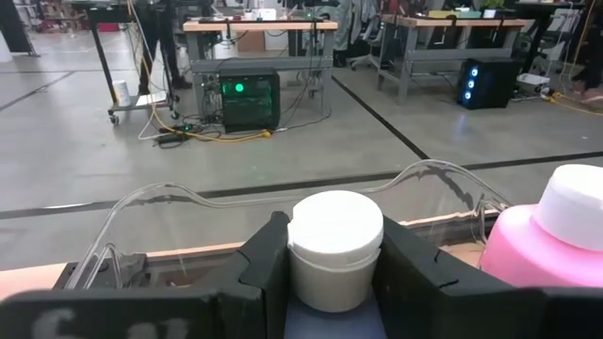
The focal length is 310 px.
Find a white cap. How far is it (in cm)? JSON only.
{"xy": [568, 215], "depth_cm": 10.8}
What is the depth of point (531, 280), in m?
0.113
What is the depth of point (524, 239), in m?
0.119
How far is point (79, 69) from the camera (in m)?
4.560
